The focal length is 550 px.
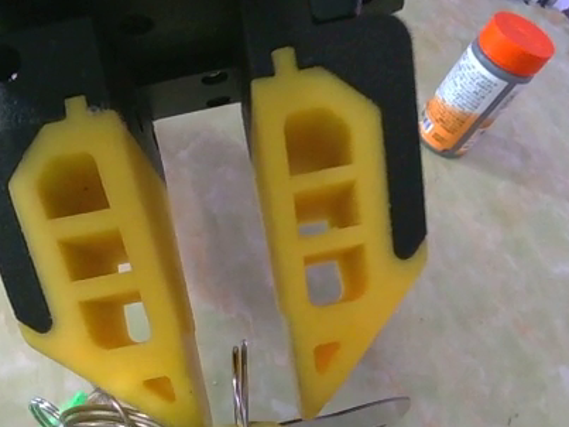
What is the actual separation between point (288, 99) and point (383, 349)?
0.913ft

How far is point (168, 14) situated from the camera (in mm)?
100

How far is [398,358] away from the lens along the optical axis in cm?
34.3

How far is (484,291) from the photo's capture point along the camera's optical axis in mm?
404

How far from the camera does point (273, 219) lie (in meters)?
0.09

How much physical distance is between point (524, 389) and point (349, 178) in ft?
1.08

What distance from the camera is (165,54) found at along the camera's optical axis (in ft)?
0.38

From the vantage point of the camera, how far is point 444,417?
0.33 metres

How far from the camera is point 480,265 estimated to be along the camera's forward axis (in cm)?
42.0

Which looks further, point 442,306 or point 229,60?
point 442,306

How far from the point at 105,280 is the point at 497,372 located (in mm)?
333

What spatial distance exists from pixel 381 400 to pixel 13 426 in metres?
0.20

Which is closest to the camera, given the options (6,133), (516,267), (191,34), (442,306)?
(6,133)

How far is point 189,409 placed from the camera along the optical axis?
98 millimetres

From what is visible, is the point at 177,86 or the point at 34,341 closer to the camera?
the point at 34,341

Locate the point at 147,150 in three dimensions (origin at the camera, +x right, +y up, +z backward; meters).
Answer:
(-0.031, 0.014, -0.121)

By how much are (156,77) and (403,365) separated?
0.27 metres

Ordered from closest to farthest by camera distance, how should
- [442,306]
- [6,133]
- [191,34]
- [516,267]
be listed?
1. [6,133]
2. [191,34]
3. [442,306]
4. [516,267]

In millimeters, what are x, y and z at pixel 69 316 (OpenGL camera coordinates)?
(-37, -18, -92)

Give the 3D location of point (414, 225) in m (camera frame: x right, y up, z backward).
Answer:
(0.022, -0.002, -0.097)

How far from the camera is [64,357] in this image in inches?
3.65

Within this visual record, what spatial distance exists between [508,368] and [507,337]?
0.02 m
